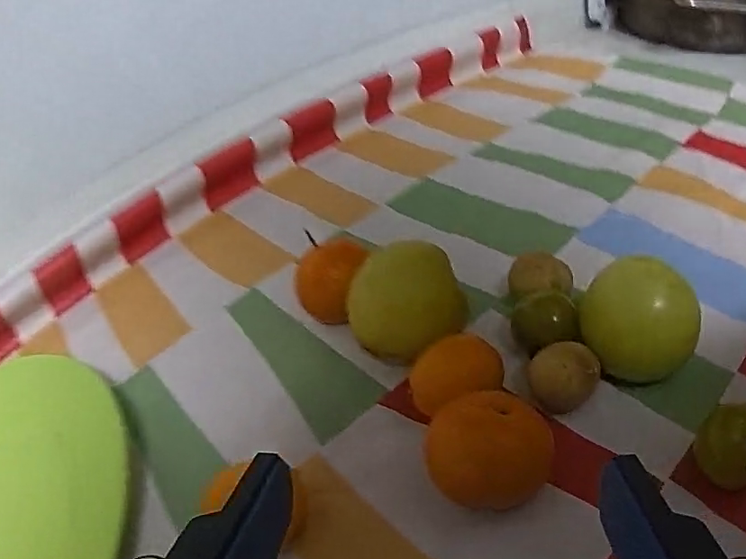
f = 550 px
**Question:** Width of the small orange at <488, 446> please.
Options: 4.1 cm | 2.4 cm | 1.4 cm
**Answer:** 4.1 cm

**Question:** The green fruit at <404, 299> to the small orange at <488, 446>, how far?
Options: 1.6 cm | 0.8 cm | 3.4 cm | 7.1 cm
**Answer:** 7.1 cm

